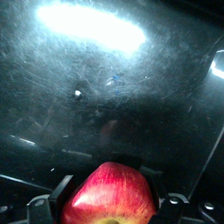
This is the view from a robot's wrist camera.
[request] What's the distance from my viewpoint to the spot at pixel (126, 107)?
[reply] 175 millimeters
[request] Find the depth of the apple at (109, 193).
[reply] 117 millimeters
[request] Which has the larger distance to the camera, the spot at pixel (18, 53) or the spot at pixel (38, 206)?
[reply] The spot at pixel (18, 53)
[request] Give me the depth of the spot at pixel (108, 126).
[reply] 180 millimeters
